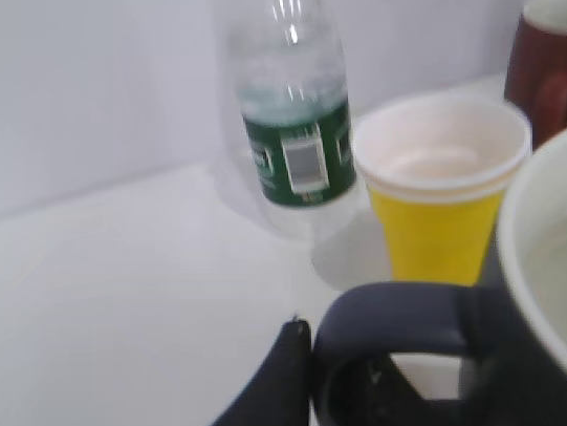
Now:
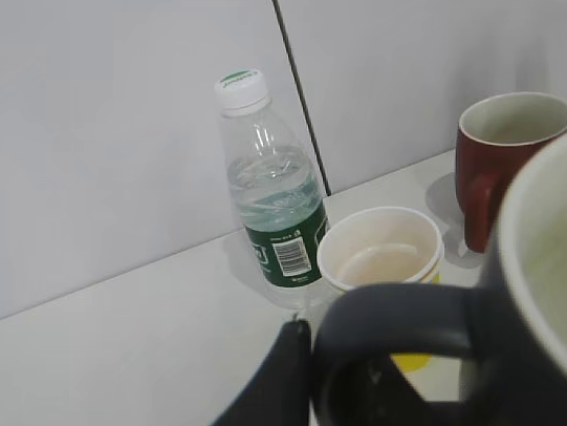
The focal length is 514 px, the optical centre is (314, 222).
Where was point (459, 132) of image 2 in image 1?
[521, 22]
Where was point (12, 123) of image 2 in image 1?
out of view
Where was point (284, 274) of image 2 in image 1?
[293, 190]
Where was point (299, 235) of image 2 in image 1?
[318, 136]
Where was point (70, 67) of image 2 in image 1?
out of view
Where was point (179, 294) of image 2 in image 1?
[151, 221]
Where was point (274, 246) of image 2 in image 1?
[284, 149]
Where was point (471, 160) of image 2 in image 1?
[537, 56]
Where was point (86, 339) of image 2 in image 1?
[27, 270]
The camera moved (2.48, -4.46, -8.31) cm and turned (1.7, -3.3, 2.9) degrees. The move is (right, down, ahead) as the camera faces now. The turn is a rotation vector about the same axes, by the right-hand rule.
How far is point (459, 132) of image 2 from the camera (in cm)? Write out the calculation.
Match in image 1: (521, 22)
Lens distortion: small
With the camera's turn undone = (521, 22) rotated by (-1.7, 3.3, -2.9) degrees = (543, 24)
Parallax in y = 24 - 132 = -108 px
Pixels from centre = 24 - 222 = -198 px
Depth = (focal length * move down - pixels from centre * move ahead) / parallax = (514 * (-4.46) - (-198) * (-8.31)) / (-108) = (-2292.44 - 1645.38) / (-108) = -3937.82 / (-108) = 36.5 cm
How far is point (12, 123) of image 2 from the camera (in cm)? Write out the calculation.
Match in image 1: out of view, so can't triangulate
Depth: about 38.2 cm
